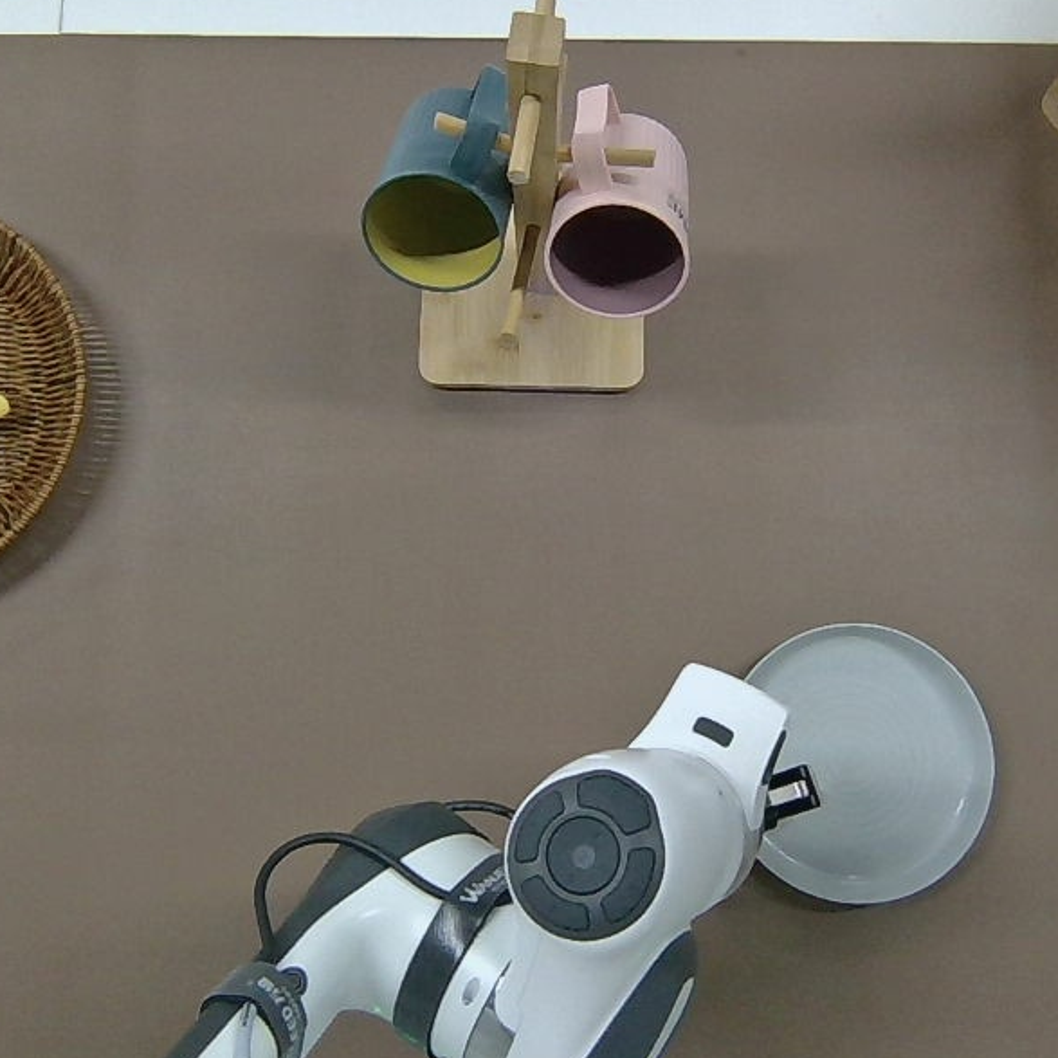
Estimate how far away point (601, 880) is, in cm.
51.9
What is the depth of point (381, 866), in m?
0.591
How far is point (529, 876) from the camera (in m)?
0.528
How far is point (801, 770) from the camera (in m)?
0.762
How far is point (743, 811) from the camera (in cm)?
64.1
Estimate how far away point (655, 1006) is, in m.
0.553
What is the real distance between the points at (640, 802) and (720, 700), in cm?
14.8
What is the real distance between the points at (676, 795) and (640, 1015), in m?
0.098
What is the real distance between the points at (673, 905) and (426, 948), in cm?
12.1
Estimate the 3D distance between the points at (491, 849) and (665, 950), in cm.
10.4
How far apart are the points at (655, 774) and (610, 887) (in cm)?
5.8
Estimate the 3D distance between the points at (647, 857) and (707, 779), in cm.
11.2
